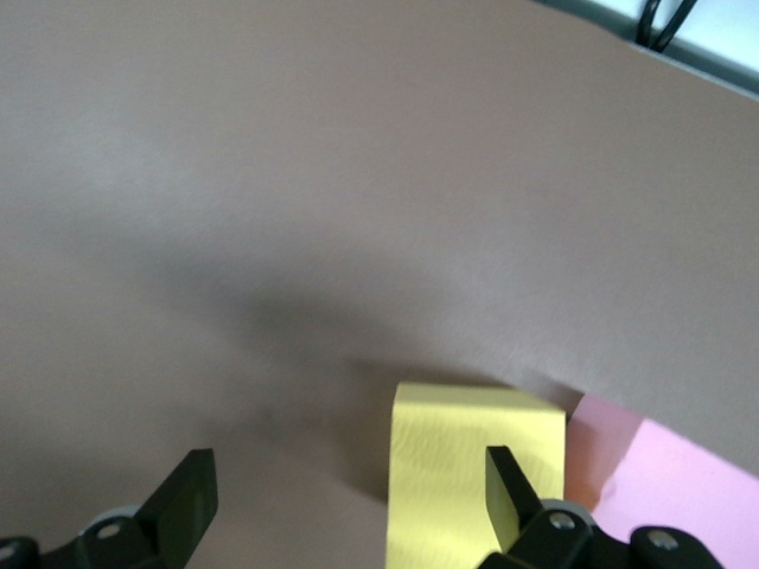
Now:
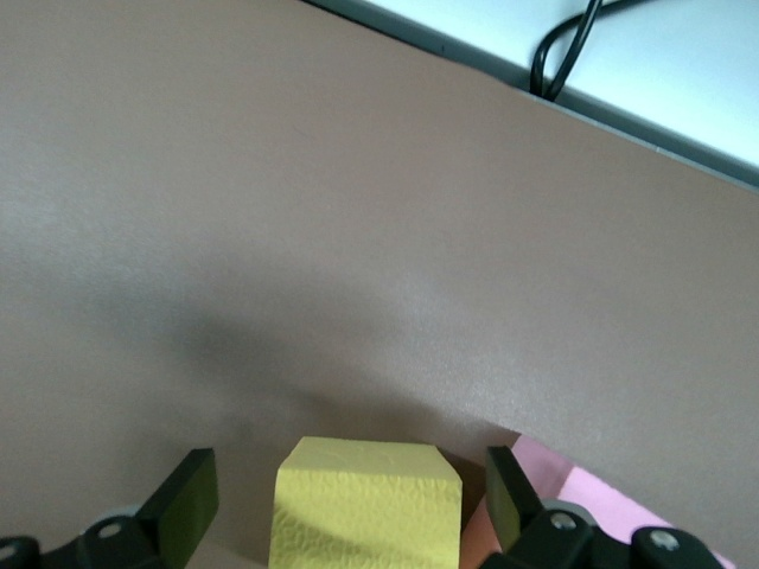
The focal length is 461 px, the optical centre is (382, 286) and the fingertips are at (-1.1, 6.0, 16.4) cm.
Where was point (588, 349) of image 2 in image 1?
[677, 305]
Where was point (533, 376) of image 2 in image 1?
[614, 332]
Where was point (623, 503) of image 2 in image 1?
[695, 455]
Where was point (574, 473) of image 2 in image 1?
[644, 428]
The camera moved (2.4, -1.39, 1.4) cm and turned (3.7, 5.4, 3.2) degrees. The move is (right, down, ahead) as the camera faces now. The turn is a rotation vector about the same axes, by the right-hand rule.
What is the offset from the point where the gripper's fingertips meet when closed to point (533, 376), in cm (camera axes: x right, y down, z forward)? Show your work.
In image 1: (614, 332)
Lens distortion: small, but the parallax is too slight for a reliable depth
Estimated depth ≈ 21.1 cm
Right of the camera = (x − centre x) × depth ÷ focal length = (533 − 382) × 21.1 ÷ 461 = 6.9 cm
Down from the camera = (y − centre y) × depth ÷ focal length = (376 − 286) × 21.1 ÷ 461 = 4.1 cm
From the fingertips = (right, down, depth) − fingertips = (6.9, 4.1, 21.1) − (-1.1, 6.0, 16.4) = (8.0, -1.9, 4.7) cm
Is that point where the fingertips would close? no
